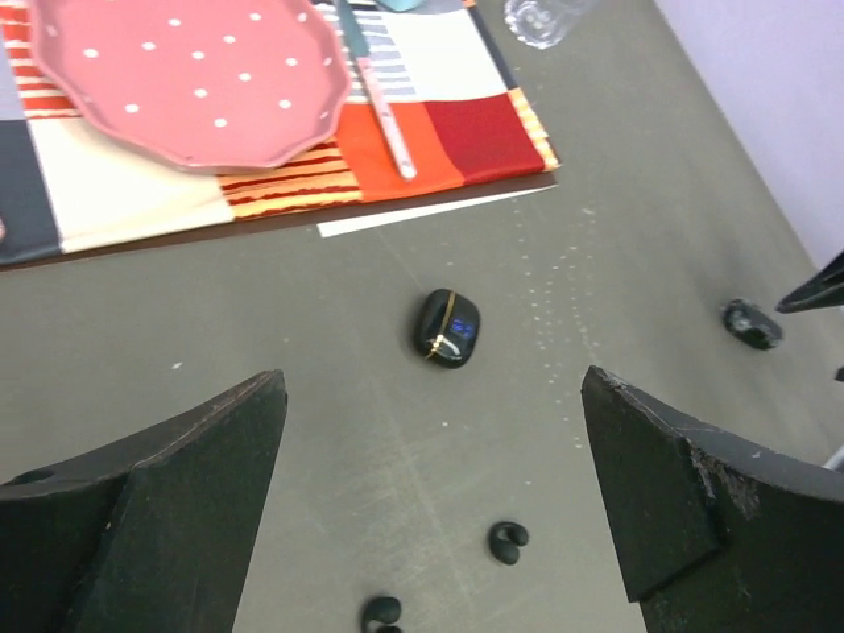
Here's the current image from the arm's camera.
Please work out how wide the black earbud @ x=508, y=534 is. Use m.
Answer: 0.019m
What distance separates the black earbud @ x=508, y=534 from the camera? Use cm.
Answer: 33.3cm
